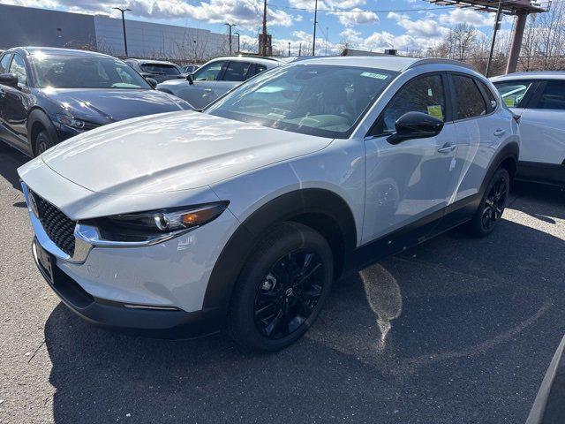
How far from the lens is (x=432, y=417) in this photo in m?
2.16

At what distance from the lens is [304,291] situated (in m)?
2.62

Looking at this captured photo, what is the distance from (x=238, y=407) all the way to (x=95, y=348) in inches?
37.9

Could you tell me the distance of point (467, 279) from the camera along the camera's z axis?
11.8 ft

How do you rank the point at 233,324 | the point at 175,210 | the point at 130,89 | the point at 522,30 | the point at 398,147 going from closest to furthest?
the point at 175,210 → the point at 233,324 → the point at 398,147 → the point at 130,89 → the point at 522,30

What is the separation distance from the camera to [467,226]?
447 centimetres

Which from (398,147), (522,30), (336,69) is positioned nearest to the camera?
(398,147)

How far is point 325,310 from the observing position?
9.96 feet

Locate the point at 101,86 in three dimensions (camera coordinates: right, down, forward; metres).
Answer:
(-2.42, -1.68, 5.73)

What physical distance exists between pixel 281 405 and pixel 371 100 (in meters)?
1.96

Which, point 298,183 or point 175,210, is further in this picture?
point 298,183

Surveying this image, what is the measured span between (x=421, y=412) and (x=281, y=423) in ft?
2.37

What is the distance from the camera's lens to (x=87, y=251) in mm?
2002

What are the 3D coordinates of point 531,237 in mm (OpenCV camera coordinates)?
(2688, 271, 4625)

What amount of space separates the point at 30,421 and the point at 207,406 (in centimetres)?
82

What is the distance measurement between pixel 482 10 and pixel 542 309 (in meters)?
24.1

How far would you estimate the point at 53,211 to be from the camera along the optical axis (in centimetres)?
227

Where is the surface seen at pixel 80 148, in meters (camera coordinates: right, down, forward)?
(-1.27, -0.40, 2.70)

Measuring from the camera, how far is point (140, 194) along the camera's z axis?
1998 millimetres

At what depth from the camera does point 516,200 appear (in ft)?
19.7

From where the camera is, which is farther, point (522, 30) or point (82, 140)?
point (522, 30)

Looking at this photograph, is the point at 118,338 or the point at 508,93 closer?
the point at 118,338

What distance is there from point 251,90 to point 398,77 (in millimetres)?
1256
